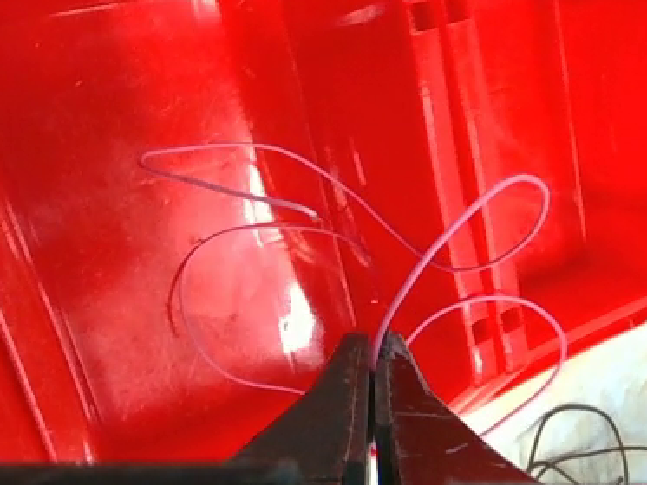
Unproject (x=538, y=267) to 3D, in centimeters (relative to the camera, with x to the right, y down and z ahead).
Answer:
(9.6, 1.1, 29.6)

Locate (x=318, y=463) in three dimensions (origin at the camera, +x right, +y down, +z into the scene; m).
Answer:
(-0.001, 0.026, 0.078)

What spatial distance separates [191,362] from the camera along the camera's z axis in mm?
241

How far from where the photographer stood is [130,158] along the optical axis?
8.78 inches

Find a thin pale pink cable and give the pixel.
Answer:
[432, 253]

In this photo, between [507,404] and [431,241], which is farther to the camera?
[507,404]

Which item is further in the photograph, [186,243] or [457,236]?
[186,243]

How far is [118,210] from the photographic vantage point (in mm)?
224

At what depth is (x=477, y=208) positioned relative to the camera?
18.6 cm

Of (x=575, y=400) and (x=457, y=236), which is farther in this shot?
(x=575, y=400)

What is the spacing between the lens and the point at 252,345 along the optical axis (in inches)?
9.80

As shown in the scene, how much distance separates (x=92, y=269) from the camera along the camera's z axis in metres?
0.223

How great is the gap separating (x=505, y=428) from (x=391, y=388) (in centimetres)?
22.2

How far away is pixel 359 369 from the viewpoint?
4.58 inches

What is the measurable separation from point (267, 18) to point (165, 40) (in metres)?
0.035

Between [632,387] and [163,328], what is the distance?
241 mm

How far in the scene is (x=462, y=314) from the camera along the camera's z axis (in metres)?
0.191

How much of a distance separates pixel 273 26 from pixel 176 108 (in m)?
0.043
